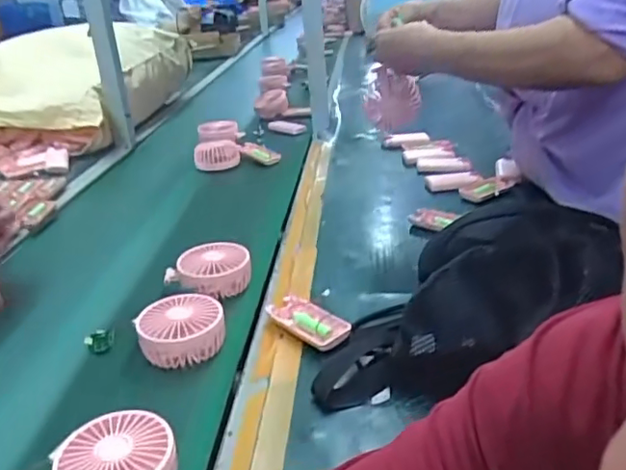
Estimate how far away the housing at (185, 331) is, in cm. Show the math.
Opposite edges: (135, 330), (226, 330)
Real size ~ 9.5 cm
Apparent size = 226 - 135 = 91 px
Focal length ~ 590 px
Depth = focal length * real size / apparent size = 590 * 9.5 / 91 = 61.6 cm
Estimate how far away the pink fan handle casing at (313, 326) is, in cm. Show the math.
Opposite edges: (270, 304), (341, 343)
Real size ~ 8.5 cm
Apparent size = sqrt((341 - 270)**2 + (343 - 304)**2) = 81 px
Depth = focal length * real size / apparent size = 590 * 8.5 / 81 = 61.9 cm
